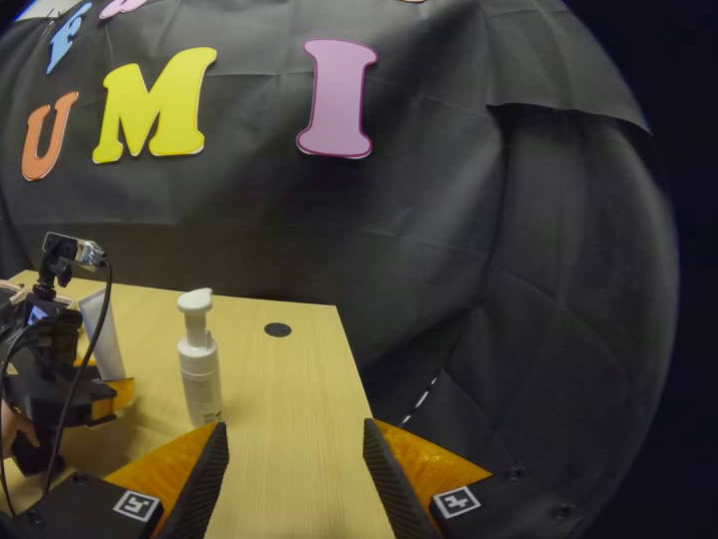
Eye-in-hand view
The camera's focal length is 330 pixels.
Could you tell me how far apart the pump bottle located at (198, 360) and the spot at pixel (166, 262) really are? Answer: Estimated: 54 cm.
Figure out the depth difference between the spot at pixel (391, 119) and the closer pump bottle located at (198, 360) Answer: Around 40 cm, I think.
How far apart are the spot at pixel (298, 283) and the spot at pixel (391, 119) in real space, point to point? Answer: approx 51 cm
Please report the distance between the lens and the spot at pixel (354, 536). Answer: Estimated at 23 cm.
Give me the direct distance from the spot at pixel (293, 58) to the spot at pixel (354, 536). Answer: It comes to 96 cm.
Roughly how far is the spot at pixel (493, 181) from the spot at pixel (450, 196) in the actual scene? Answer: Looks like 15 cm.
Tell me whether the spot at pixel (493, 181) is closer to the camera than the spot at pixel (293, 58). (yes/no) Answer: No.
In this picture, how far from the camera is the spot at pixel (298, 283)? Answer: I'd estimate 81 cm.
